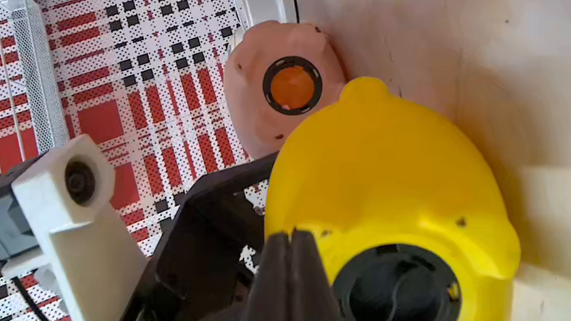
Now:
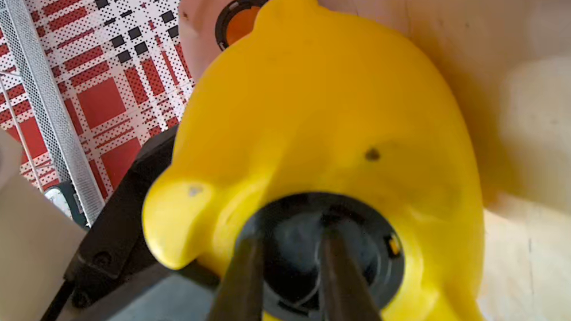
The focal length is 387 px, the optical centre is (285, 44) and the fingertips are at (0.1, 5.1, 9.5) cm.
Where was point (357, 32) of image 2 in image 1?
[430, 123]
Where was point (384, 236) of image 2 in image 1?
[447, 284]
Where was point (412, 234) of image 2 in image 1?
[471, 285]
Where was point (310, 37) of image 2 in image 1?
[398, 123]
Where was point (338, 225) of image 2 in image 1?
[415, 271]
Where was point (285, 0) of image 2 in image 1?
[363, 83]
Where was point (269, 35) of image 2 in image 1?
[356, 113]
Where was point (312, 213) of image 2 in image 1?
[394, 259]
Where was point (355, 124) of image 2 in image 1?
[443, 197]
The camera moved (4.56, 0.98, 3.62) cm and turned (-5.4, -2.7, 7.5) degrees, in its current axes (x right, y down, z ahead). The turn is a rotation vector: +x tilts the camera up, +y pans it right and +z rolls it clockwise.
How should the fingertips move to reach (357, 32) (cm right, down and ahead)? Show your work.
In image 1: (430, 123)
Lens distortion: small
Corrected for the turn = (430, 123) rotated by (5.4, 2.7, -7.5) degrees = (456, 66)
Shift in x = 456 - 357 = 99 px
Pixels from centre = 456 - 285 = 171 px
Depth = (focal length · move right - pixels from centre · move ahead) / shift = (387 · 4.56 - 171 · 3.62) / 99 = (1764.72 - 619.02) / 99 = 1145.7 / 99 = 11.6 cm
Right of the camera = (x - centre x) · depth / focal length = (357 - 285) · 11.6 / 387 = 2.2 cm
Down from the camera = (y - centre y) · depth / focal length = (32 - 44) · 11.6 / 387 = -0.4 cm
Offset = (right, down, depth) - fingertips = (2.2, -0.4, 11.6) - (0.1, 5.1, 9.5) = (2.1, -5.5, 2.1) cm
Between the fingers? no
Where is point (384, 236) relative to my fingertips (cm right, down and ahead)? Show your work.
In image 1: (447, 284)
Lens distortion: small
Corrected for the turn = (447, 284) rotated by (5.4, 2.7, -7.5) degrees = (487, 218)
Shift in x = 487 - 384 = 103 px
Pixels from centre = 487 - 285 = 202 px
Depth = (focal length · move right - pixels from centre · move ahead) / shift = (387 · 4.56 - 202 · 3.62) / 103 = (1764.72 - 731.24) / 103 = 1033.48 / 103 = 10.0 cm
Right of the camera ≈ 2.5 cm
Down from the camera ≈ 4.6 cm
Offset = (right, down, depth) - fingertips = (2.5, 4.6, 10.0) - (0.1, 5.1, 9.5) = (2.4, -0.5, 0.5) cm
Between the fingers? maybe
